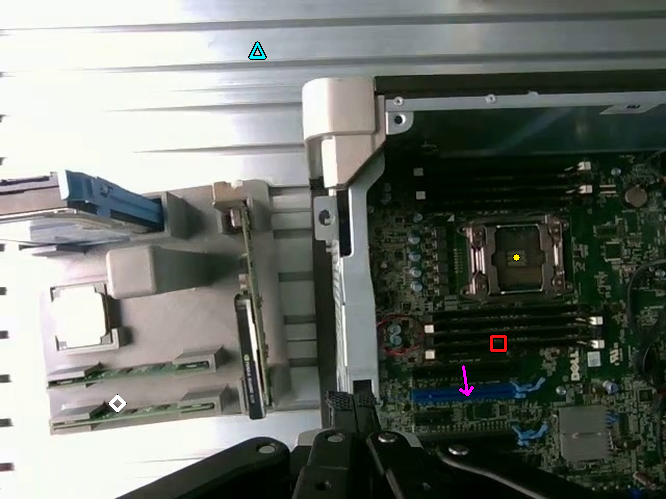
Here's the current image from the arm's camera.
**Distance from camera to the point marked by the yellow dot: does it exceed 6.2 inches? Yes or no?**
yes

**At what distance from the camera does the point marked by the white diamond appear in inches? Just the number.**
14.3

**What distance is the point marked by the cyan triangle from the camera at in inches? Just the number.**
15.2

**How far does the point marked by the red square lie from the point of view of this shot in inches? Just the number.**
14.4

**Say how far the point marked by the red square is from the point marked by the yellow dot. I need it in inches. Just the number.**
3.1

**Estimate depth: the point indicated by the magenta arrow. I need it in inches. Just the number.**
14.2

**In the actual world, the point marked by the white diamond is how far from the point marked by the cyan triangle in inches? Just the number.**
13.8

